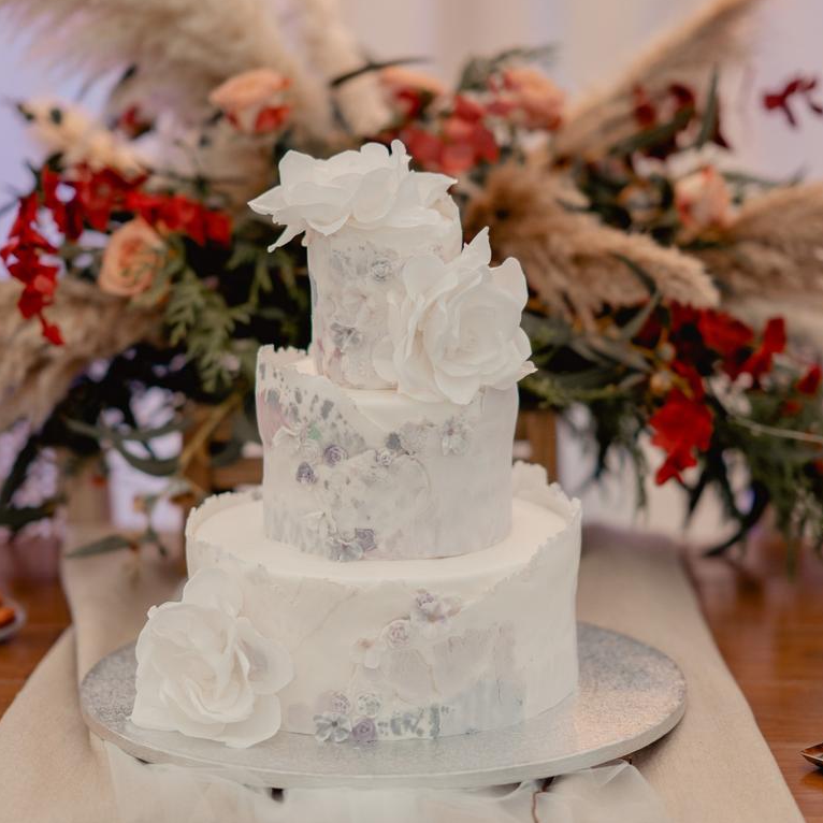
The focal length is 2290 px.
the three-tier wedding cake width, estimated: 0.22 m
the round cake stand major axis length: 0.35 m
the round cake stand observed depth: 1.33 m
